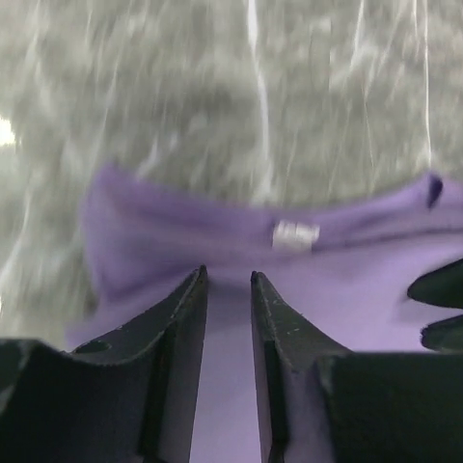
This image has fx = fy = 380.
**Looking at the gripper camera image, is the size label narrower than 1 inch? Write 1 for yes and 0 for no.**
1

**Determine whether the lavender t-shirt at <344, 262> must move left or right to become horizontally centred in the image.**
left

